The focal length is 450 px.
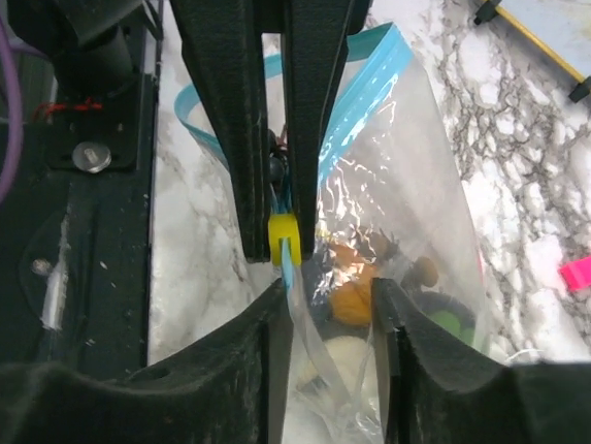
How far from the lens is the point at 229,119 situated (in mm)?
111

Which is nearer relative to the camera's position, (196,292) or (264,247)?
(264,247)

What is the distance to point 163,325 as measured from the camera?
0.358 meters

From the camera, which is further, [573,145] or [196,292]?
[573,145]

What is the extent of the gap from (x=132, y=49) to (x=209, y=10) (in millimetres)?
401

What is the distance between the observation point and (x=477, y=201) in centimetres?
42.3

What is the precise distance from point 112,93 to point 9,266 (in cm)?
17.1

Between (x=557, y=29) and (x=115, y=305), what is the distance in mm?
530

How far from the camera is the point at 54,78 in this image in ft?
1.460

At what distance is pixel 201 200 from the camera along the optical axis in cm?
40.4

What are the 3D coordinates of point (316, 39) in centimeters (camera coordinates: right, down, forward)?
(0.5, -4.3, 10.6)

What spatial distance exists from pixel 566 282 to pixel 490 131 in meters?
0.176

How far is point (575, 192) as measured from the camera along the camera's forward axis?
1.429 feet

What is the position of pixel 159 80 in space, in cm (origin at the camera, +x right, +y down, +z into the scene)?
(-13.0, -13.8, 45.7)

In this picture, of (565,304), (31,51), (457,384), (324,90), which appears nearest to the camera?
(457,384)

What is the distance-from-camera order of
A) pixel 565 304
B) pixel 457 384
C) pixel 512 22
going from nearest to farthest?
1. pixel 457 384
2. pixel 565 304
3. pixel 512 22

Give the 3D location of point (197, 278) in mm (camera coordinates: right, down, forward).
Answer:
(-78, 46, 375)

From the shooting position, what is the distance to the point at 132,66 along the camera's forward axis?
43.8cm

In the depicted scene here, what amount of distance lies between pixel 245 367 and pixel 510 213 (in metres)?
0.409

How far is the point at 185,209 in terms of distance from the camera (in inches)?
15.76

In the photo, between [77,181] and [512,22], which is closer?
[77,181]

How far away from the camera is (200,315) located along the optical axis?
36.3cm

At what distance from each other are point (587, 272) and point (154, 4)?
517 millimetres
